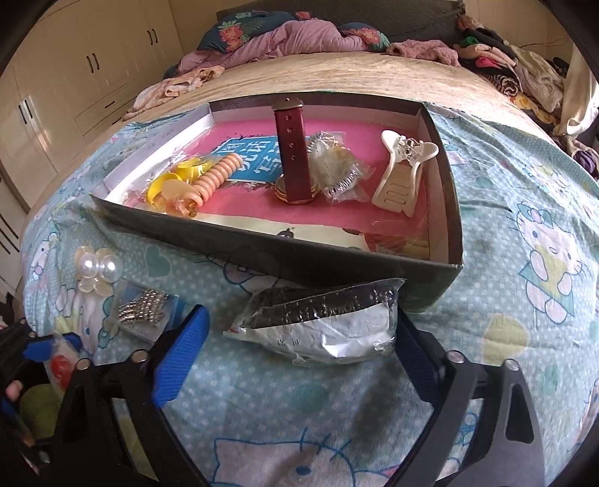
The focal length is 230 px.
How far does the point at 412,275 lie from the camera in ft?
0.261

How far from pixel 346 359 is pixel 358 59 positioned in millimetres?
1029

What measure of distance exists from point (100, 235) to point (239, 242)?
0.631ft

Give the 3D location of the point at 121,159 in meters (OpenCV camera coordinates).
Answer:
(-0.296, -0.145, 0.284)

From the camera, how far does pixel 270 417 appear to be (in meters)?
0.086

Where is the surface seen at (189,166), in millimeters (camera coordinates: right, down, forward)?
(-99, -74, 187)

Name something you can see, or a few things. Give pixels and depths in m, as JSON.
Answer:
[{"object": "crinkled black-and-silver packet", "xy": [322, 322], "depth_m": 0.083}, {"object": "open box", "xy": [446, 195], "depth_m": 0.105}]

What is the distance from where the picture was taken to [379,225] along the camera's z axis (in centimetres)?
13.4

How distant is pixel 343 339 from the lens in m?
0.082

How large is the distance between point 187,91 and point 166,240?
958mm

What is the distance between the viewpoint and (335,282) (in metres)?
0.103

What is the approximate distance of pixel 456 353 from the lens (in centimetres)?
6.5

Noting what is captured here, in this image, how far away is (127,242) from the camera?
0.149 metres

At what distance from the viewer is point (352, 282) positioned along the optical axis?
0.098 metres

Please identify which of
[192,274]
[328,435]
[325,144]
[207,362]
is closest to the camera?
[328,435]

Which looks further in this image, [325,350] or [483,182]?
[483,182]

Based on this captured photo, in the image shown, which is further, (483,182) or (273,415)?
(483,182)

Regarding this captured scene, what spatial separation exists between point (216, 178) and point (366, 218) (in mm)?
119
